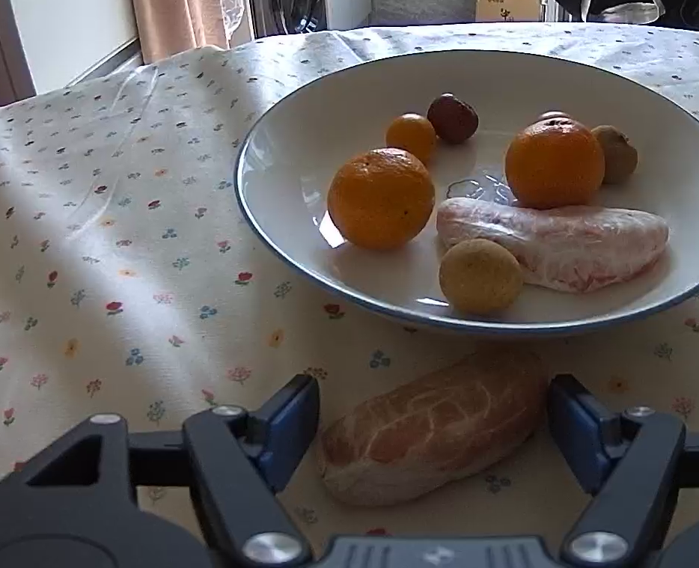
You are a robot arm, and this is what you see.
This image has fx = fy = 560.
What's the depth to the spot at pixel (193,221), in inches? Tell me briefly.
The z-distance from the camera to the spot at pixel (193,221) is 9.9 in.

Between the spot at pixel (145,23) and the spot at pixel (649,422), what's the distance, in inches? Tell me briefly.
From the spot at pixel (145,23) to the spot at pixel (649,422) it is 46.3 in.

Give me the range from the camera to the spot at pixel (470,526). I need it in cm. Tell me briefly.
The spot at pixel (470,526) has a depth from the camera of 13.8 cm.

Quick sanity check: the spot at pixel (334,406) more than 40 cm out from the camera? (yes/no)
No

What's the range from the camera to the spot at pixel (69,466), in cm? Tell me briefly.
The camera sees the spot at pixel (69,466) at a depth of 8.3 cm.

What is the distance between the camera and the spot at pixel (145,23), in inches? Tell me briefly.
Along the camera's viewing axis, the spot at pixel (145,23) is 39.7 in out.

